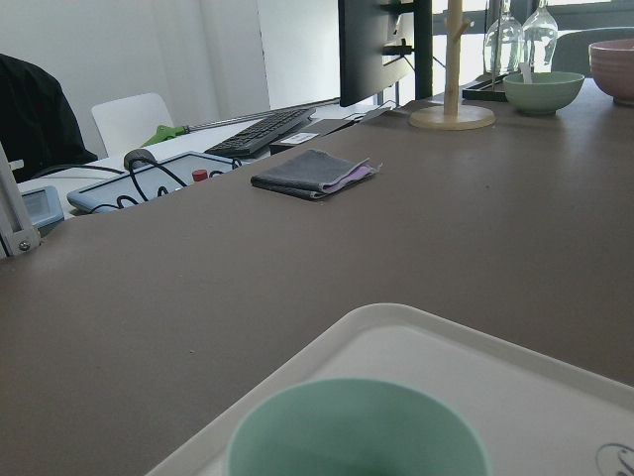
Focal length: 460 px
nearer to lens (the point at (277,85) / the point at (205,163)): The point at (205,163).
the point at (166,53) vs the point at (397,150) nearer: The point at (397,150).
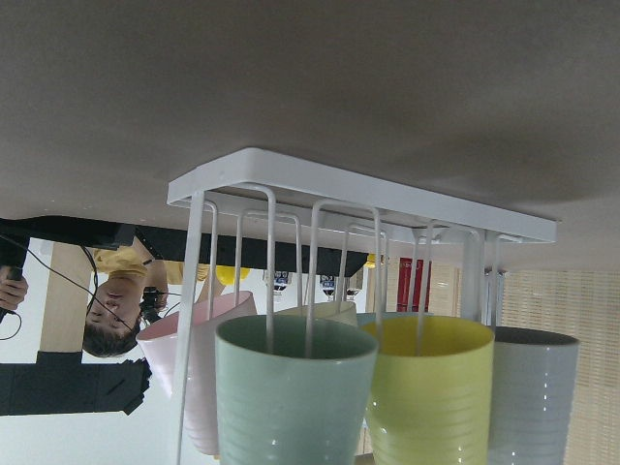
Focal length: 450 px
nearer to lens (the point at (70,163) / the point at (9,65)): The point at (9,65).
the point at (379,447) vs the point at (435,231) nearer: The point at (379,447).
